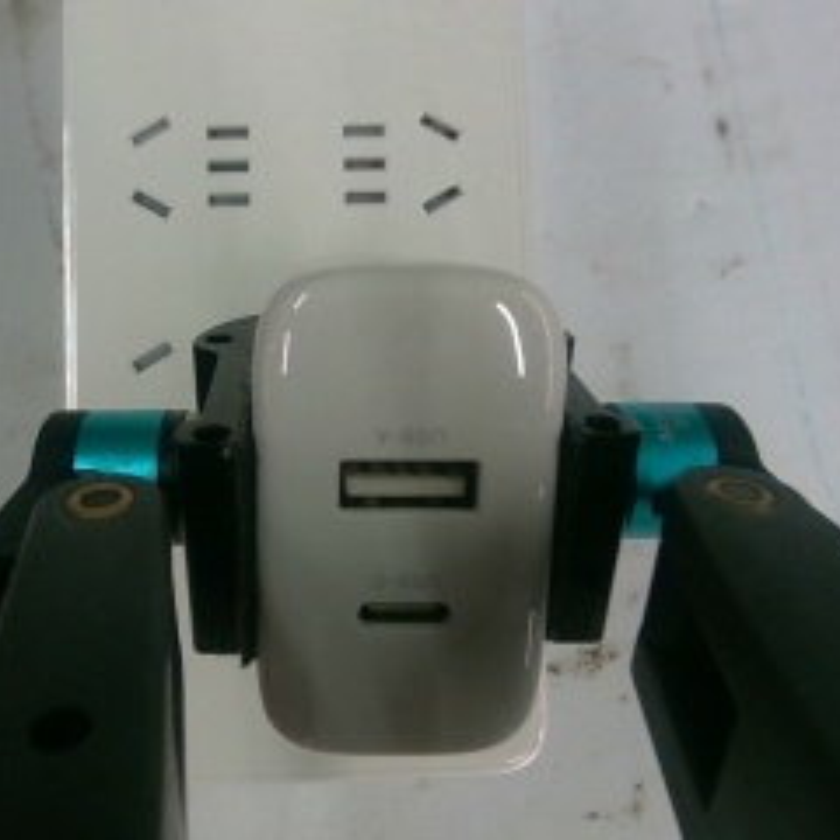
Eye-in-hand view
Prompt: Can you estimate how wide the white USB charger seen at (414, 701) actually is? (in centimetres) Just the number.
Response: 3.2

Prompt: Next: overall length of the white USB charger seen at (414, 701). (in centimetres) Just the number.
Response: 5.7

Prompt: Report the depth value at the white power strip seen at (288, 106). (in centimetres) Just the number.
Response: 14.2

Prompt: distance from camera to the white USB charger seen at (414, 701)? (in centimetres) Just the number.
Response: 8.9

